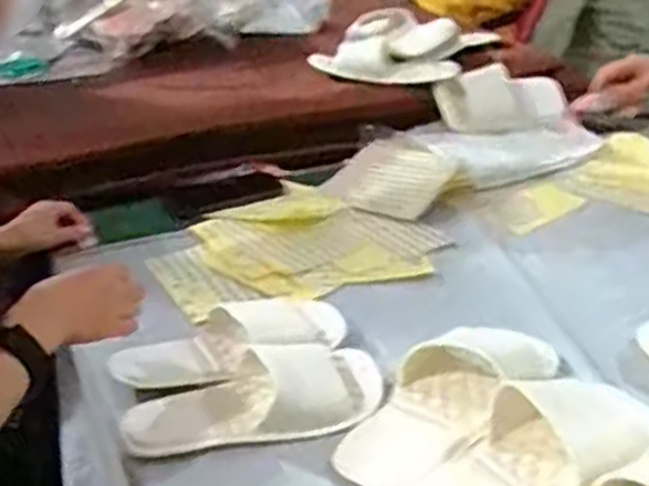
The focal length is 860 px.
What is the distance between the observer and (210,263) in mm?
1076

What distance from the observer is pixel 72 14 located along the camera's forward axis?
1.585 m

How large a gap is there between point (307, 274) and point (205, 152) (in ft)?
1.074

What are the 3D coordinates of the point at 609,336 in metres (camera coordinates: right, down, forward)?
(0.331, 0.108, 1.008)

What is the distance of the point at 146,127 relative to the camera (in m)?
1.218

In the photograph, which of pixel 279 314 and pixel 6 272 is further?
pixel 6 272

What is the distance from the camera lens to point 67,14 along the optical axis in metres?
1.607

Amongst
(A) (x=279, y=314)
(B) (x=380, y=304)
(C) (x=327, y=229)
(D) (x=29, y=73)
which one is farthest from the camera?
(D) (x=29, y=73)

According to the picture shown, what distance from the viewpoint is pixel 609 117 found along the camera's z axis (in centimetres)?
154.3

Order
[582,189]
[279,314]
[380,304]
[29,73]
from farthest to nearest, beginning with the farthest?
[29,73], [582,189], [380,304], [279,314]

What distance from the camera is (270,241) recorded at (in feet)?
3.668

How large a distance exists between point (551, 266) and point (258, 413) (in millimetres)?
500

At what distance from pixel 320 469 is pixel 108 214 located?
2.046 feet

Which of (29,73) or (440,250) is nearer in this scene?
(440,250)

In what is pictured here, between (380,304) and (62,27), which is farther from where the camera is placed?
(62,27)

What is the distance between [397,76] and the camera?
4.465 feet

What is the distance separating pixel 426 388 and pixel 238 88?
0.653 meters

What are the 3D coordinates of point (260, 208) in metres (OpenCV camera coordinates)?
(-0.090, -0.049, 1.210)

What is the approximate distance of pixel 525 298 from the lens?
105.5 cm

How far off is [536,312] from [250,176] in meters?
0.492

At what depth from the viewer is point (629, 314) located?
3.398 feet

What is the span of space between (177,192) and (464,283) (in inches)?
18.13

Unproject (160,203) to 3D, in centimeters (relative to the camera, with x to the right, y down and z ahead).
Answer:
(-24.2, -5.8, 127.0)
